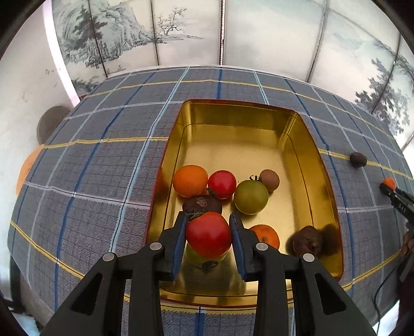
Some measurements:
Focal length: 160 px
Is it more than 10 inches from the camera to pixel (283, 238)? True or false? false
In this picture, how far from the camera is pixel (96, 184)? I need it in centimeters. approx. 19 centimeters
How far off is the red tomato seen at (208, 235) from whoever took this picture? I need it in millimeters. approx. 98 millimeters
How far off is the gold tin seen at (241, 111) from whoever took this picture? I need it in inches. approx. 9 inches
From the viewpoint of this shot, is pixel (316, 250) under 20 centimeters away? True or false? true
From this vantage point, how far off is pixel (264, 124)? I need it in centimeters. approx. 23 centimeters
